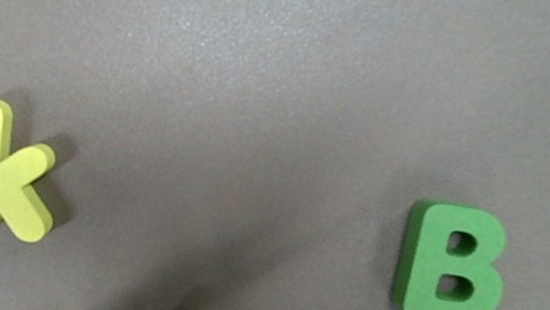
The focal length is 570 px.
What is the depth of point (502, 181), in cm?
14.7
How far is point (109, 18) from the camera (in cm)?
14.0
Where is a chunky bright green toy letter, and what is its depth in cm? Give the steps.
Pixel: (448, 284)
Edges: (402, 255), (496, 271)
Apparent span = sqrt((496 - 402)**2 + (271 - 255)**2) = 95 px
Actual span ~ 2.4 cm
Distance from the camera = focal length * actual span / apparent span = 570 * 2.4 / 95 = 14.4 cm
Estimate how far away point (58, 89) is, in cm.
14.2
